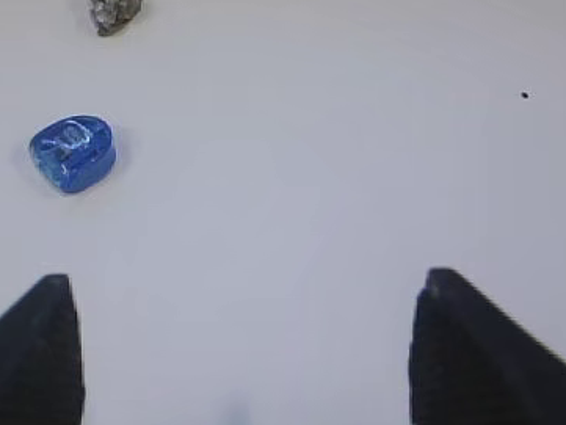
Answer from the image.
distance from camera to the spot at pixel (x=300, y=0) (inches)? roughly 19.0in
Find the distance between the spot at pixel (x=333, y=57) and the camera. [inches] roughly 17.9in
distance camera the spot at pixel (x=304, y=228)
[inches] roughly 15.3in
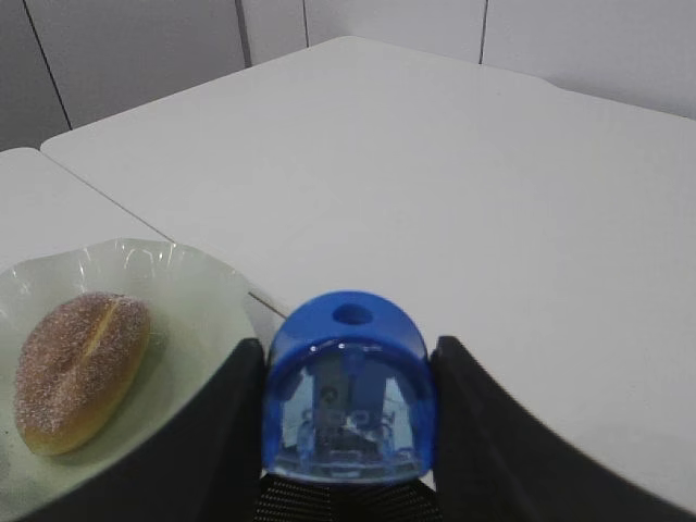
distance from camera to the spot at pixel (x=610, y=384) (inches)? roughly 14.0in
Find the distance between the spot at pixel (x=222, y=113) and the camera. [inches] roughly 29.9in
distance camera the spot at pixel (x=250, y=464)
[inches] roughly 3.8in
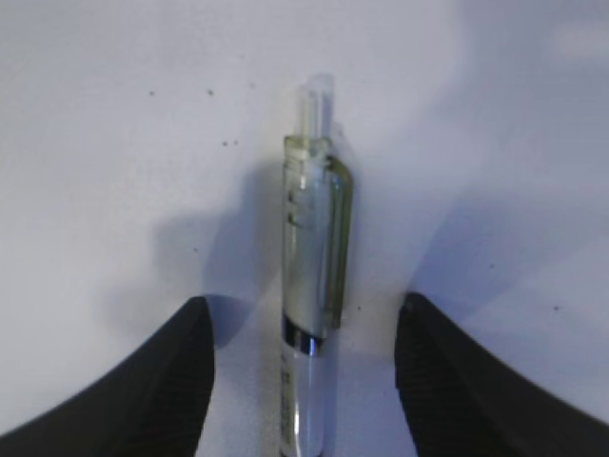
distance from camera to the spot at pixel (x=264, y=91) (inches)? roughly 4.2in
Find the distance between the spot at pixel (x=289, y=202) and the camera. [inches] roughly 4.1in
distance camera the spot at pixel (x=216, y=115)
[inches] roughly 4.3in
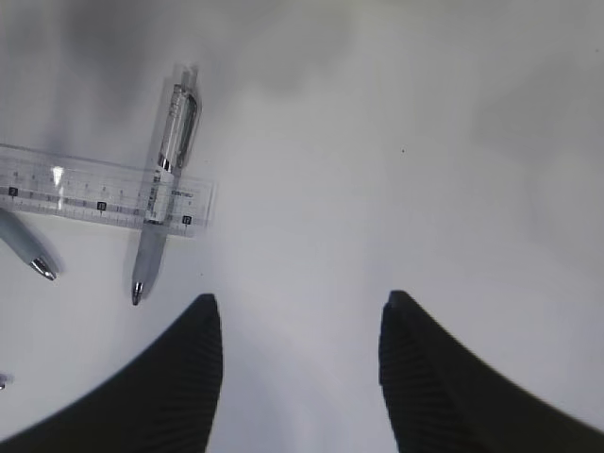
distance from camera to the spot at pixel (x=100, y=312) (inches)? roughly 11.7in
Find the distance between the spot at pixel (x=165, y=81) and the camera. [inches] roughly 11.3in
distance camera the spot at pixel (x=261, y=183)
[inches] roughly 11.8in
